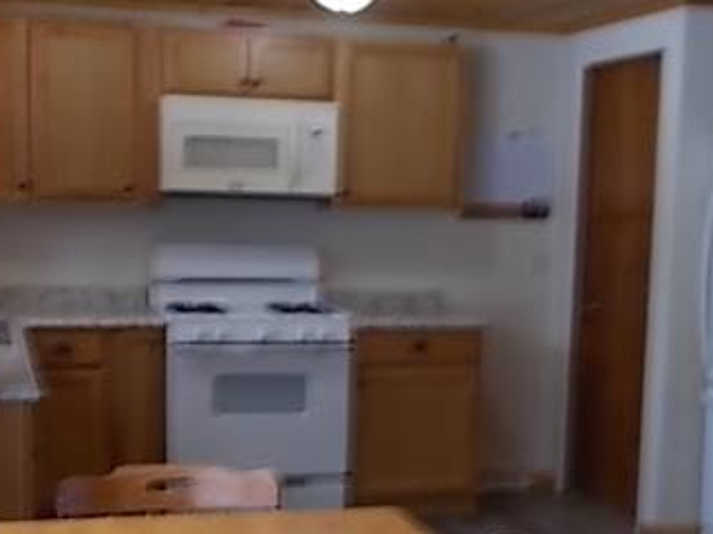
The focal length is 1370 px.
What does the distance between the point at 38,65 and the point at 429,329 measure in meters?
1.99

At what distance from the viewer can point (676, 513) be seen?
5.72 m

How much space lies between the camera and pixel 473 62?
21.6ft

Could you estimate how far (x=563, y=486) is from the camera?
21.9 ft

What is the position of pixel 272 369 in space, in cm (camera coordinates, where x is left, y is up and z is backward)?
(35, -43, -570)

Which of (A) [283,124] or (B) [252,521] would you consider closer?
(B) [252,521]

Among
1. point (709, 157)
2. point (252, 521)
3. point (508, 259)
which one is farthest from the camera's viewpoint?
point (508, 259)

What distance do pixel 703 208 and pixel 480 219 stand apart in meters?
1.27

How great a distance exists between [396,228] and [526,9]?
1.20m

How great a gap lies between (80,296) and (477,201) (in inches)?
75.7

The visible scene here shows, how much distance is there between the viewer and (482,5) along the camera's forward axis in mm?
5937

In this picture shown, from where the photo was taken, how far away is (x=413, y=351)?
6.01 metres

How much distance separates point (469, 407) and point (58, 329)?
1.83 m

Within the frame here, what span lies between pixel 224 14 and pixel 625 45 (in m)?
1.78

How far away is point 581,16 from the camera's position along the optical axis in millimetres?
6160

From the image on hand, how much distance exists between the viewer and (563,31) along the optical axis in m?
6.60

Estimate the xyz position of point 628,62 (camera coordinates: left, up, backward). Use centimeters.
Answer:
(-122, 91, -620)

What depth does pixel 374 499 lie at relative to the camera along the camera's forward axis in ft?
19.7

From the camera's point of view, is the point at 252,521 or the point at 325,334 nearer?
the point at 252,521

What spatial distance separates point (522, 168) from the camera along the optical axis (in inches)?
261

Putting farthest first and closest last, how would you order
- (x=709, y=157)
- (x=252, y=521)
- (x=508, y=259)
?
(x=508, y=259)
(x=709, y=157)
(x=252, y=521)

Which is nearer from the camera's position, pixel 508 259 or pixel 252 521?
pixel 252 521

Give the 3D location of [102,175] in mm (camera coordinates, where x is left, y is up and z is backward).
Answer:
(1077, 386, -5889)
